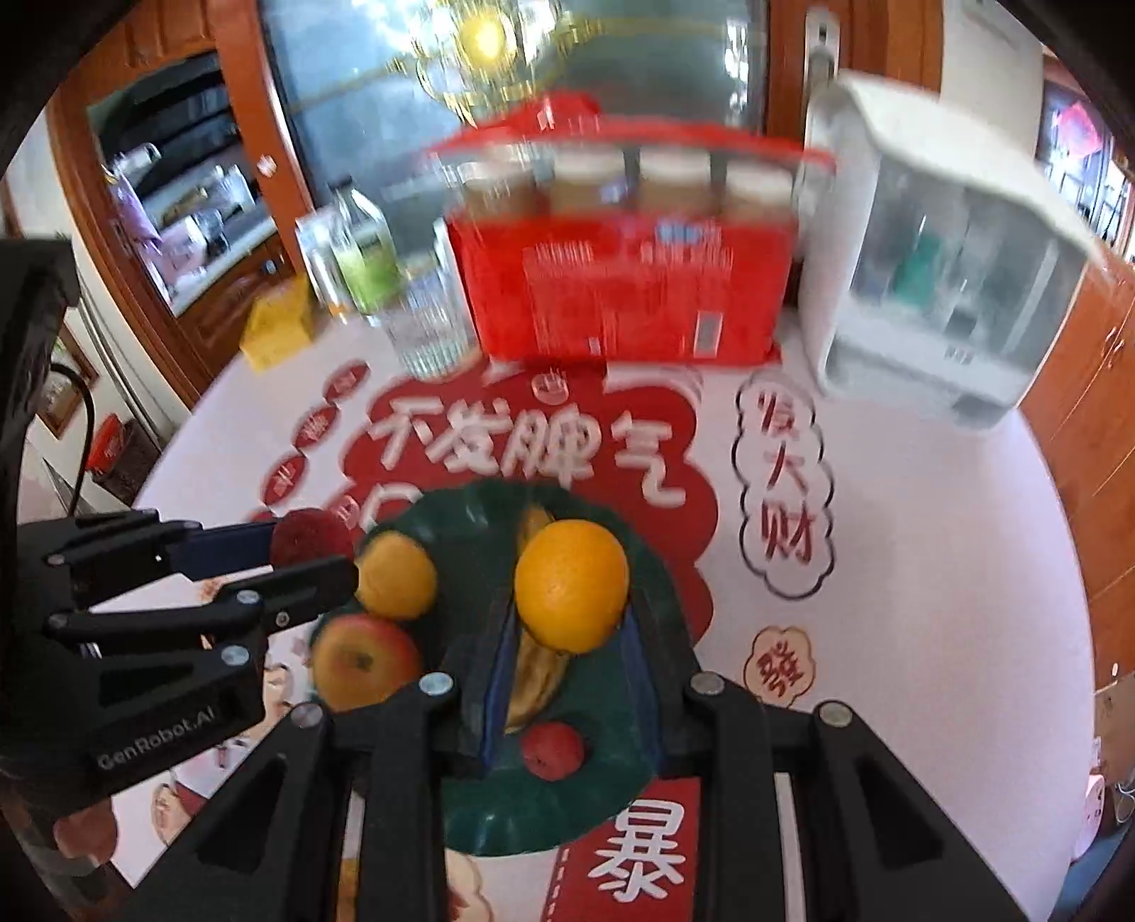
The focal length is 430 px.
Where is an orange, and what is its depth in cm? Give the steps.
Location: (573, 571)
Edge pixels: (556, 650), (584, 521)
Apparent span = √((584 − 556)² + (650 − 521)²) = 132 px
Actual span ≈ 3.5 cm
Distance from the camera = focal length × actual span / apparent span = 430 × 3.5 / 132 = 11.4 cm
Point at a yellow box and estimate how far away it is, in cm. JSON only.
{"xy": [277, 328], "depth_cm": 44.9}
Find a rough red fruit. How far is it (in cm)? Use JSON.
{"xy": [553, 754], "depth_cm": 19.0}
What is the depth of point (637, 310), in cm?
33.5
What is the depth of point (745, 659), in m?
0.238
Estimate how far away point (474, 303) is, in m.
0.359
